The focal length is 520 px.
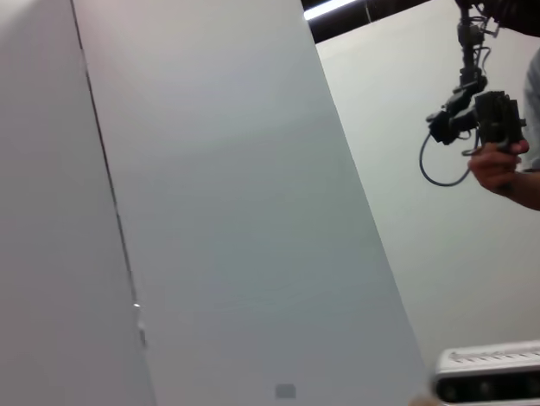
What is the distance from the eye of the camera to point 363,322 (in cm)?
80.2

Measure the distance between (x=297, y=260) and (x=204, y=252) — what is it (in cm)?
15.3

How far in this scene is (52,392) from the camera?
58.3cm

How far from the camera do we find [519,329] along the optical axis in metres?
2.107

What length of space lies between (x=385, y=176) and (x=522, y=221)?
2.069ft

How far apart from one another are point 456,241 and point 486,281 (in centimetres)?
20.4

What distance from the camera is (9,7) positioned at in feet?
2.653

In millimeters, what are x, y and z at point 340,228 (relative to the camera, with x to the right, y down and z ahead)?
(112, 40, 836)

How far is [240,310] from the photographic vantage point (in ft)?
2.720

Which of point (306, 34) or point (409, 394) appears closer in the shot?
point (409, 394)

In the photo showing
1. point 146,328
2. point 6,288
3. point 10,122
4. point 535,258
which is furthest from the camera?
point 535,258

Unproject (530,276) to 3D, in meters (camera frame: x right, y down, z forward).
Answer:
(1.040, 0.294, 2.140)

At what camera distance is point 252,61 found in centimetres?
91.7

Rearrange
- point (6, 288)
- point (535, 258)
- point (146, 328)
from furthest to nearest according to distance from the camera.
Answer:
1. point (535, 258)
2. point (146, 328)
3. point (6, 288)

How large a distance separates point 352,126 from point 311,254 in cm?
202.9

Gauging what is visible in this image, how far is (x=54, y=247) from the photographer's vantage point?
68.8 centimetres

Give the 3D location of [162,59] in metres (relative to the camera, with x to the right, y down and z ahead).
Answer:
(-0.192, -0.257, 0.945)

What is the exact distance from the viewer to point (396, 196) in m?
2.500

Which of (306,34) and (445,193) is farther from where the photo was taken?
(445,193)

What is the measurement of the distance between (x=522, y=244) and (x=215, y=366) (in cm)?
176.3

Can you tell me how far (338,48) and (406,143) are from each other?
0.847 m

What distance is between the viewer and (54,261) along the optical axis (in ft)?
2.221
